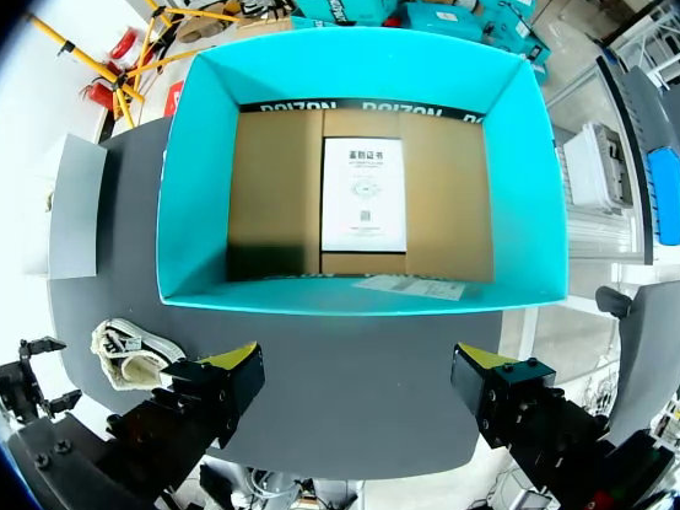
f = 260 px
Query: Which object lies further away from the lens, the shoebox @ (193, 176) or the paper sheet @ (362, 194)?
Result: The paper sheet is deeper.
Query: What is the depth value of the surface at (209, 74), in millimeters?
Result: It's about 240 mm away.
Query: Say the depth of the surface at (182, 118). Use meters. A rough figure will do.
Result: The camera is 0.22 m from the surface at (182, 118).
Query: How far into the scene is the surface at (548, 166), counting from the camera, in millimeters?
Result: Close to 200 mm.
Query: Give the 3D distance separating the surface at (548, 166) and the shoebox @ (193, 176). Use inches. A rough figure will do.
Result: Around 16 in.
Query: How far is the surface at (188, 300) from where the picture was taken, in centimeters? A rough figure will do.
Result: Around 21 cm.
